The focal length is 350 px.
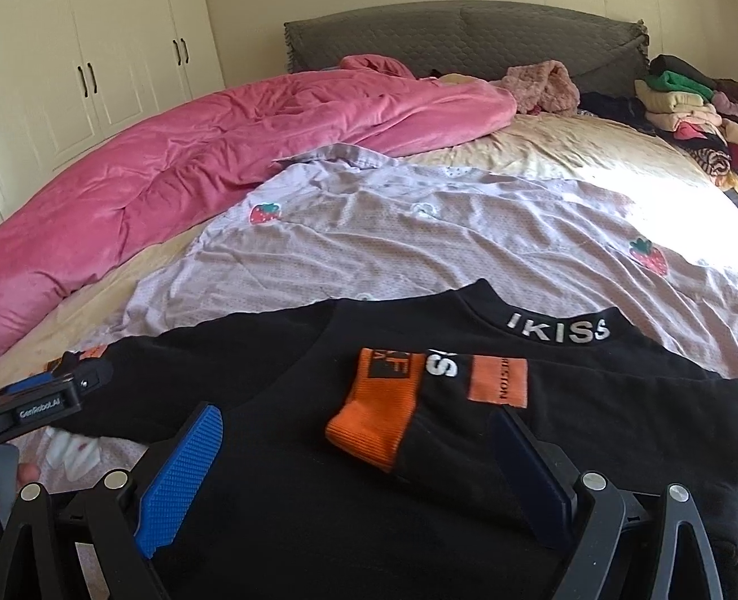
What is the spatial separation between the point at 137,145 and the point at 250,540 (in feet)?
2.88

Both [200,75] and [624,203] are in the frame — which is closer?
[624,203]

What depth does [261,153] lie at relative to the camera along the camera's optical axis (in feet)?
2.22

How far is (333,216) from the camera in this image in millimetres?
482

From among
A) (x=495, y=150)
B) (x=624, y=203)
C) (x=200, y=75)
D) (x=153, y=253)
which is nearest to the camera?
(x=624, y=203)

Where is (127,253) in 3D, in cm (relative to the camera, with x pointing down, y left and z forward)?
(-9.4, 45.7, 53.8)

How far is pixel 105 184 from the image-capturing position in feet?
1.79

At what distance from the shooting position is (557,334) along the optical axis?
251 millimetres

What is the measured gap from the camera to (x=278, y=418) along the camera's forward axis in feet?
0.74

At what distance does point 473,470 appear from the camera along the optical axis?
0.583ft

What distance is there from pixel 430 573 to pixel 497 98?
3.776ft

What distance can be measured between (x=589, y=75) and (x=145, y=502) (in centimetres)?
208.3

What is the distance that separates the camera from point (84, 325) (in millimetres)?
391

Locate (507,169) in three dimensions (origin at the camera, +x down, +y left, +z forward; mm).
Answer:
(-269, -286, 638)

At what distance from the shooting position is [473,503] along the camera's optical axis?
0.536ft

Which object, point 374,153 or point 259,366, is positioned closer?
point 259,366

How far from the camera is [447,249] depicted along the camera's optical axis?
37.4 cm

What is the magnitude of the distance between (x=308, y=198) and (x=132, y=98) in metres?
1.97

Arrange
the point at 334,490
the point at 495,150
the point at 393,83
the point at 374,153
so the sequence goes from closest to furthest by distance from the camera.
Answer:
the point at 334,490
the point at 374,153
the point at 495,150
the point at 393,83

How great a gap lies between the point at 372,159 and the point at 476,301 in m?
0.50

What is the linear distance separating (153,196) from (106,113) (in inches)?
62.69

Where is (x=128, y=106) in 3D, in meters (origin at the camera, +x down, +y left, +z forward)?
(-1.223, 1.461, 1.508)
